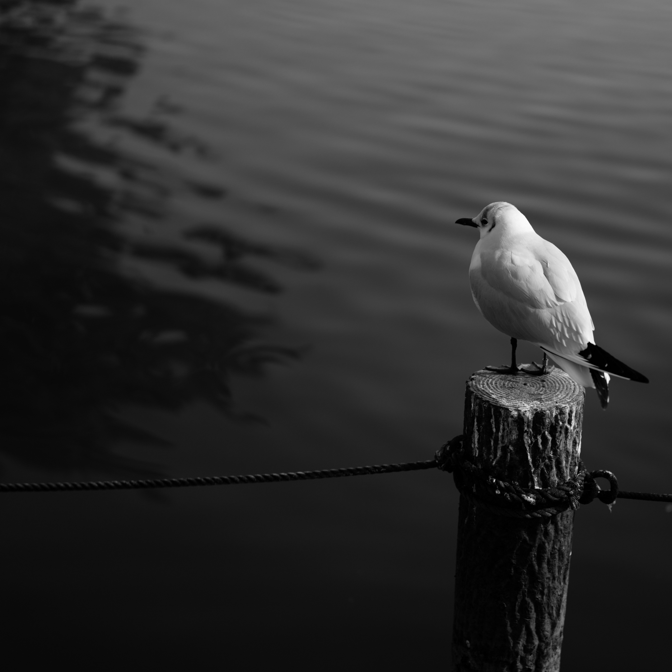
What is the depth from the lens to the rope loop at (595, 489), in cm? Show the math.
Opposite edges: (583, 487), (618, 487)
Physical size parallel to the image plane ≈ 8.3 cm
Size in pixels = 618 - 583 = 35 px
Focal length ≈ 1140 px
Depth = focal length × physical size / size in pixels = 1140 × 8.3 / 35 = 270.3 cm
